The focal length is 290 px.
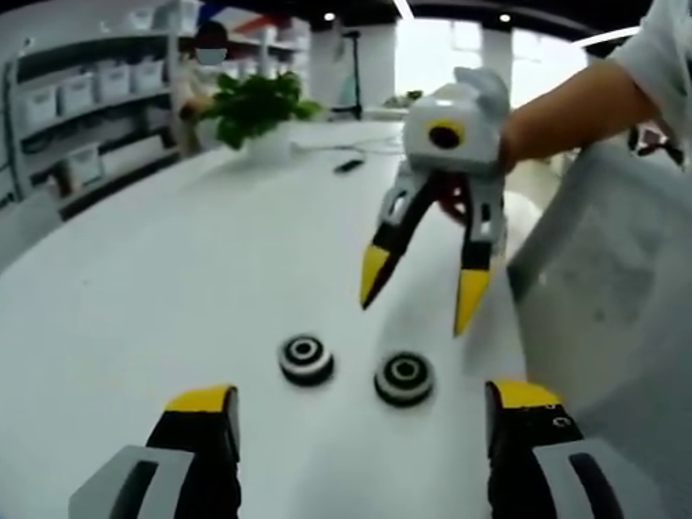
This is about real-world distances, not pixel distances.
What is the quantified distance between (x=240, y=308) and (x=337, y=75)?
483.8 centimetres

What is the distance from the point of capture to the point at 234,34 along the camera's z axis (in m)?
2.31

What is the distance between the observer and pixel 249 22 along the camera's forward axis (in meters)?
2.83

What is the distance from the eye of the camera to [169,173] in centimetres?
94.0

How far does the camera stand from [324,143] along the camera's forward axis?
105.4cm

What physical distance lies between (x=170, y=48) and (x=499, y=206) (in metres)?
2.69

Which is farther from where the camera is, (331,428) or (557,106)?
(557,106)

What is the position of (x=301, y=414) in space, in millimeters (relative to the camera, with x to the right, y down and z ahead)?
(-32, 111, 184)

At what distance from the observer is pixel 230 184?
68.7 cm

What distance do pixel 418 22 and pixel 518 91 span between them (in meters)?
2.10

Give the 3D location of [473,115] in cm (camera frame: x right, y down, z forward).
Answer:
(8.6, -9.8, 16.6)

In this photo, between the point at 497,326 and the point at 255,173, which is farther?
the point at 255,173

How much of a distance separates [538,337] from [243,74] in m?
3.74

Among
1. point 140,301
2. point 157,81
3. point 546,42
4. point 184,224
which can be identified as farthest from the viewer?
point 546,42

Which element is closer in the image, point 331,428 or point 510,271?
point 331,428

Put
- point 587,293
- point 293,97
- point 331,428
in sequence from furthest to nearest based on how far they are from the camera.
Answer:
1. point 293,97
2. point 587,293
3. point 331,428

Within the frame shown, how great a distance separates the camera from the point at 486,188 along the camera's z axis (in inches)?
8.05

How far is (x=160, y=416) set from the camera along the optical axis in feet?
0.56

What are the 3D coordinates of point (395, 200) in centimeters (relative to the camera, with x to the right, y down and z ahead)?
(4.2, -4.9, 23.8)

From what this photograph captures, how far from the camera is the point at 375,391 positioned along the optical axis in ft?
0.66

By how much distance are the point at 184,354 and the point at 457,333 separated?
9.23 inches

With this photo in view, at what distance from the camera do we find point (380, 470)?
0.15m

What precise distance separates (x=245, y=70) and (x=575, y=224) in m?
3.76
